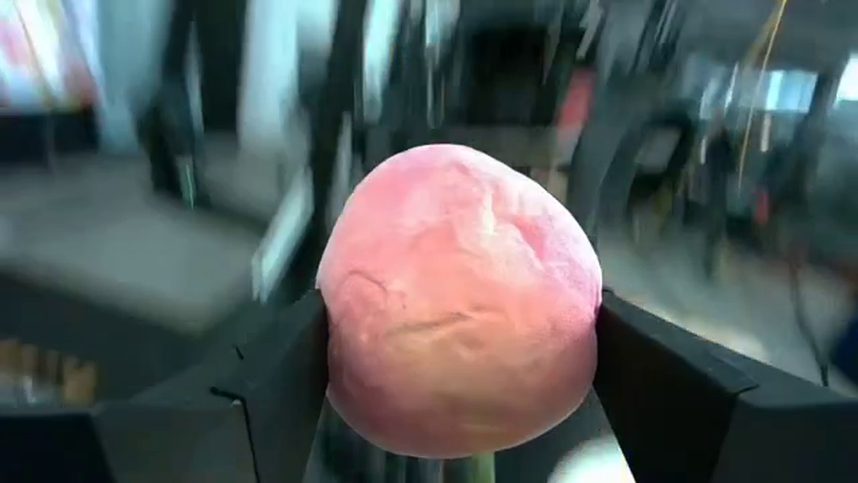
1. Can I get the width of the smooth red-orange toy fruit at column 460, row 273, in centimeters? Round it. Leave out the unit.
6
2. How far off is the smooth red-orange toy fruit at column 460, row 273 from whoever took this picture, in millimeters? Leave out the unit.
93
